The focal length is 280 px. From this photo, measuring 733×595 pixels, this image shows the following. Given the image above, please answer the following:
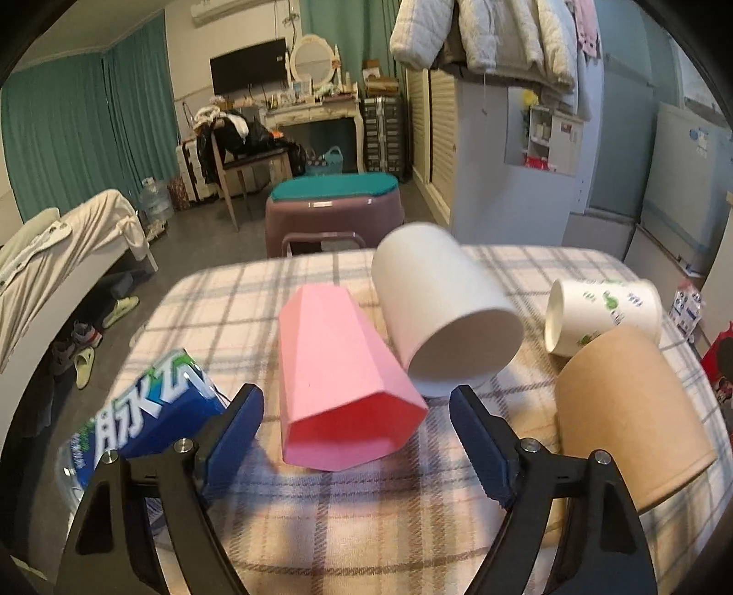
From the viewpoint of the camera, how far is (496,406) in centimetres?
15.1

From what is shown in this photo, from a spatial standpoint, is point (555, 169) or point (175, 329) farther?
point (555, 169)

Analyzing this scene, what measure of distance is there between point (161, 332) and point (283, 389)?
0.190 meters

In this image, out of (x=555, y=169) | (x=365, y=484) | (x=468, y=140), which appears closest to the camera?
(x=365, y=484)

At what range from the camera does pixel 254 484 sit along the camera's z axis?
4.98 inches

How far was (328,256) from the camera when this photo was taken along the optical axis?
0.286 m

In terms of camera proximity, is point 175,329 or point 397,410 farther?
point 175,329

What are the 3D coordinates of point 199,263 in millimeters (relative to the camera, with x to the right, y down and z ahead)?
(-859, -274, 1371)

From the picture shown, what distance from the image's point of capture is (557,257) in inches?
10.26

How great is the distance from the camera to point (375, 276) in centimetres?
18.6

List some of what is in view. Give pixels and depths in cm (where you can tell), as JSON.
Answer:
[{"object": "pink faceted cup", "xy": [339, 380], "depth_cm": 10.6}, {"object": "blue-labelled bottle", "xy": [146, 412], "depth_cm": 9.2}, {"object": "bed", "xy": [55, 256]}, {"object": "plain white cup", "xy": [439, 315], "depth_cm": 12.2}, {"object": "plaid table", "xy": [376, 512], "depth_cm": 11.4}, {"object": "teal cushion", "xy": [336, 187], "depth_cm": 61.3}]

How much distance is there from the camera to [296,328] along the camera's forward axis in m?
0.138

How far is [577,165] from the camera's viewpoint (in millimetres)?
848

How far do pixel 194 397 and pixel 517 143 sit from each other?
122.6cm

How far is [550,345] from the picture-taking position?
0.549 feet

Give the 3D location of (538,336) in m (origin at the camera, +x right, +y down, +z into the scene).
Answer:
(0.141, 0.018, 0.185)

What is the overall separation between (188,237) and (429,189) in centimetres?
165.5

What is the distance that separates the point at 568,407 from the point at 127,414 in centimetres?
21.0
